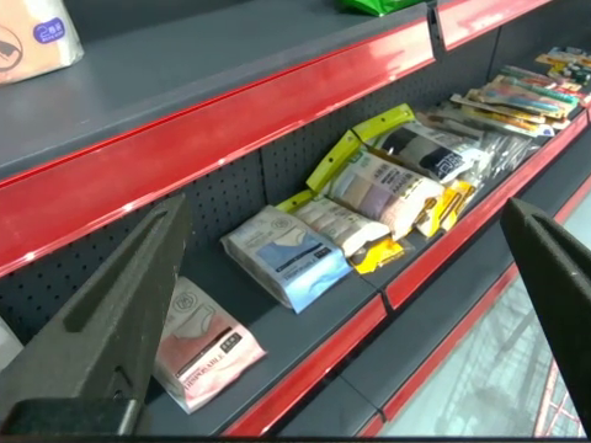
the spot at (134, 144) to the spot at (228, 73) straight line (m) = 0.074
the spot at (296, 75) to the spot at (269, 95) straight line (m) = 0.026
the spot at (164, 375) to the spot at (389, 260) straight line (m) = 0.385
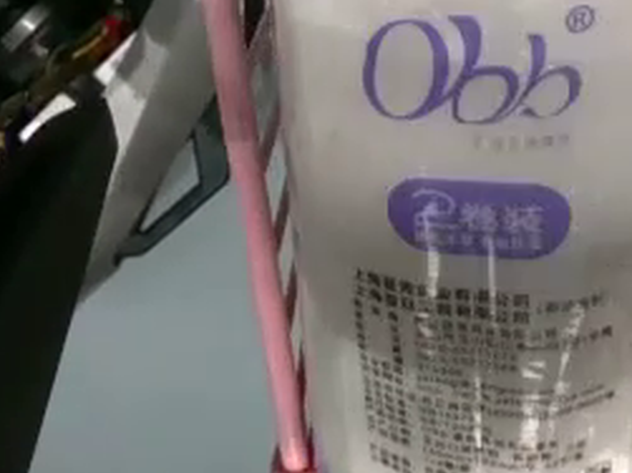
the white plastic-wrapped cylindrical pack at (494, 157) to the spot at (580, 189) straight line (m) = 0.013
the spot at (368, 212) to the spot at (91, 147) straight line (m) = 0.046
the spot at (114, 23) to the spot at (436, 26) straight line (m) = 0.717
